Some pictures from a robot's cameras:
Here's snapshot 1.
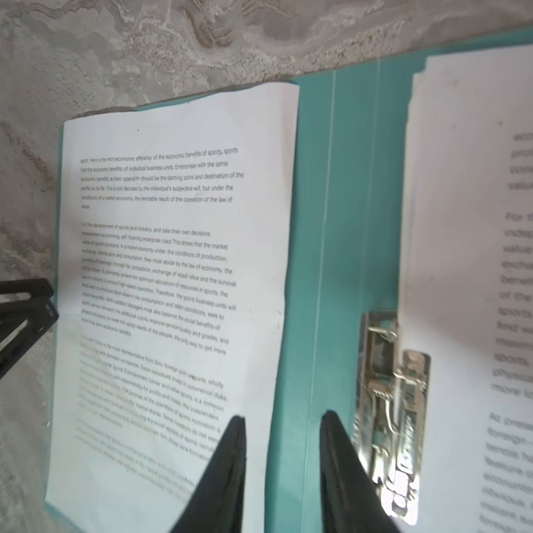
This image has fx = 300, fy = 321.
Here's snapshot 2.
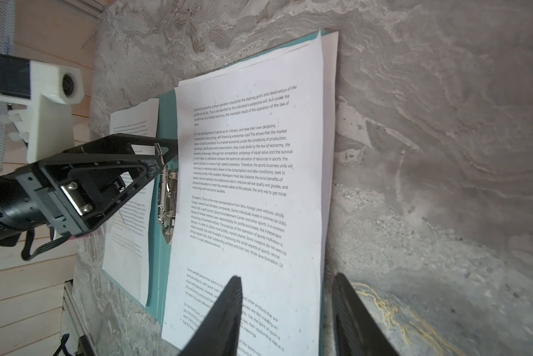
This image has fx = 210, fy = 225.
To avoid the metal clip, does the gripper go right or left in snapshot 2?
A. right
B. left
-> A
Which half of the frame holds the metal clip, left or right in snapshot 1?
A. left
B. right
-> B
